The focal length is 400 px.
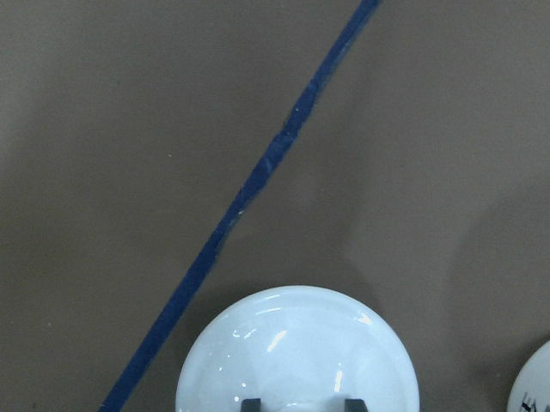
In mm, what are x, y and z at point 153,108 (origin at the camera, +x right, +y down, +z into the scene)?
(-62, -51, 204)

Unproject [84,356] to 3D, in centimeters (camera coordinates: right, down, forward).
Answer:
(-10.0, 7.8, 20.9)

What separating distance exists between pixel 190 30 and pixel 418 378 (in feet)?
0.696

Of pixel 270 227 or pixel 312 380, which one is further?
pixel 270 227

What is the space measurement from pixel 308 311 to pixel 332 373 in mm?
28

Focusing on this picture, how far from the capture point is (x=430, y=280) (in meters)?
0.202

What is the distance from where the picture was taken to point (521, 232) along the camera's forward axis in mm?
198

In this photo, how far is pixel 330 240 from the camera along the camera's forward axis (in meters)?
0.203

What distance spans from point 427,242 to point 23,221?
210 millimetres

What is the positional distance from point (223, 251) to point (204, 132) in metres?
0.062

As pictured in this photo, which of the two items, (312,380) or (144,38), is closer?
(312,380)

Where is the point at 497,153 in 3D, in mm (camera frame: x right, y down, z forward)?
(110, -27, 197)

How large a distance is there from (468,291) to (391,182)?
0.068m

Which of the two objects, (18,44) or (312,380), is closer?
(312,380)

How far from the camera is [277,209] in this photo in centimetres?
20.3

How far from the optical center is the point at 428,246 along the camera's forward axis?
20.1 centimetres

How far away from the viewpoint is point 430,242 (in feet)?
0.658

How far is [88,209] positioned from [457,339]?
0.201 metres

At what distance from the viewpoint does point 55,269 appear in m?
0.209

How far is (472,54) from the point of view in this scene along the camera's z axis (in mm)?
195

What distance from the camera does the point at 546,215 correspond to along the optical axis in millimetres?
197
